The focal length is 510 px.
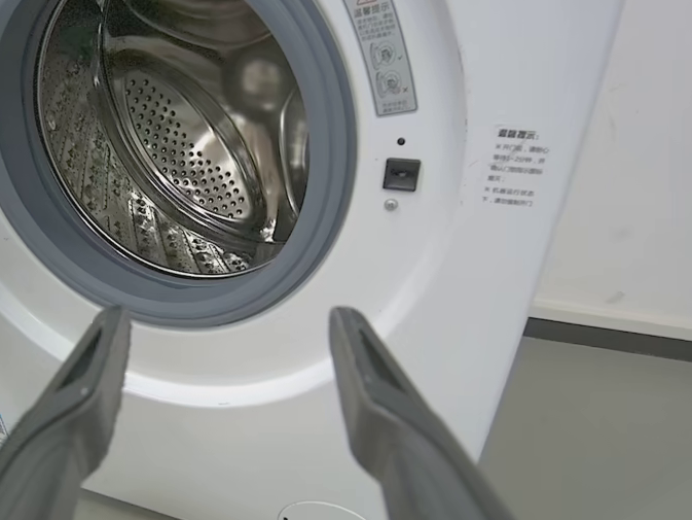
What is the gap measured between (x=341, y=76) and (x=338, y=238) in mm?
115

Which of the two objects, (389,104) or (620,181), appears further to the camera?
(620,181)

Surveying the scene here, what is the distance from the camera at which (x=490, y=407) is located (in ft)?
1.396

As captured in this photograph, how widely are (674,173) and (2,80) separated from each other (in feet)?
3.070

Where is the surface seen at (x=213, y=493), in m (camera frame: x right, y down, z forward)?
(-0.147, 0.264, 0.541)

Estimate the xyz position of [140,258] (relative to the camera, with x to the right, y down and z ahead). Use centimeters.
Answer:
(-22.2, -0.3, 52.1)

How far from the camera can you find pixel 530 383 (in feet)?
3.101

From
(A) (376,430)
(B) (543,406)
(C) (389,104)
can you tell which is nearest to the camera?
(A) (376,430)

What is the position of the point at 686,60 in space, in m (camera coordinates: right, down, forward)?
(0.466, -0.277, 0.841)

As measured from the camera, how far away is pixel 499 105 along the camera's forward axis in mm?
328

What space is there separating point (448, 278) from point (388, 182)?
7.9 centimetres

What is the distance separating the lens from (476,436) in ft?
1.440

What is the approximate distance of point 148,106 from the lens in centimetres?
73.7

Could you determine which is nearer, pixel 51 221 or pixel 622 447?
pixel 51 221

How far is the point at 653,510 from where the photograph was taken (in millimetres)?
742

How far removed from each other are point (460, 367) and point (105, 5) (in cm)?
66.3

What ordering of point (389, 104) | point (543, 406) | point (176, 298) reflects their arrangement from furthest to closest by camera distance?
point (543, 406) > point (176, 298) > point (389, 104)

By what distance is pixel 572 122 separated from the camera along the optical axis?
32.8cm

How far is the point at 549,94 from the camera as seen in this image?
323 millimetres

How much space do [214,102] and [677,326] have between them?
874 mm

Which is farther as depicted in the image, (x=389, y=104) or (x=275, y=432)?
(x=275, y=432)

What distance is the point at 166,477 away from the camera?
0.542 meters

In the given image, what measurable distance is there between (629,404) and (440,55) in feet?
2.623
